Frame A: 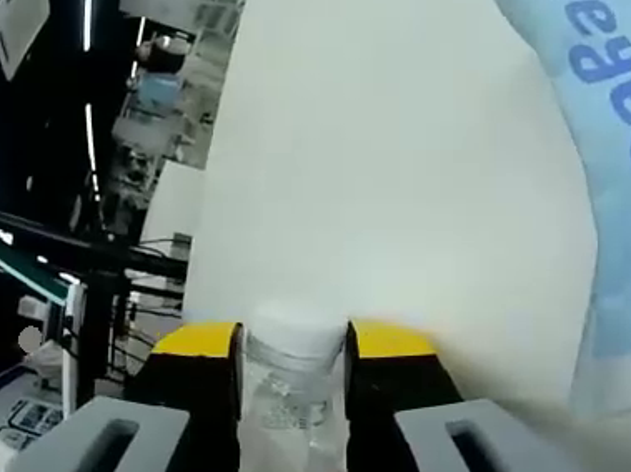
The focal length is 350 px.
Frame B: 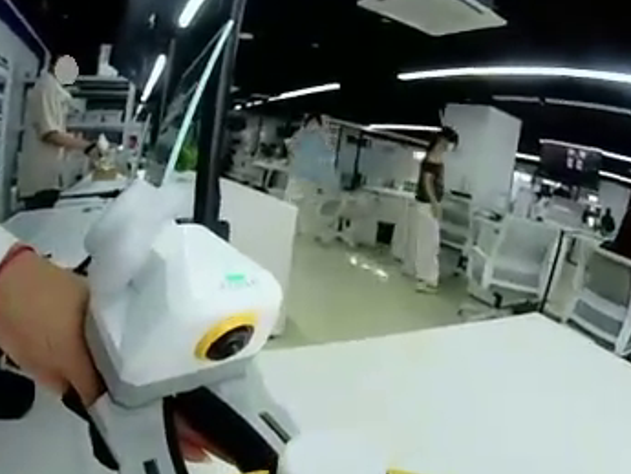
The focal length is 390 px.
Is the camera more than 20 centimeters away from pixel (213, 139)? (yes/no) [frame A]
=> Yes
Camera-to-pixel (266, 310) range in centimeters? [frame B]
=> 14.1 centimeters
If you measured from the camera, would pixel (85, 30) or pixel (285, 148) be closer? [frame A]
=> Pixel (285, 148)
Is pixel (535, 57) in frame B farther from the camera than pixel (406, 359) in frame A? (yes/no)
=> Yes
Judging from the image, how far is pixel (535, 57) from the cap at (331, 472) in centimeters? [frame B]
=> 477.6 centimeters
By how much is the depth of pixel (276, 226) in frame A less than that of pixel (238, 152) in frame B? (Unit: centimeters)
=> 503.6 centimeters
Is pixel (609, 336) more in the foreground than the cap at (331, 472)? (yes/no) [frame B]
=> No
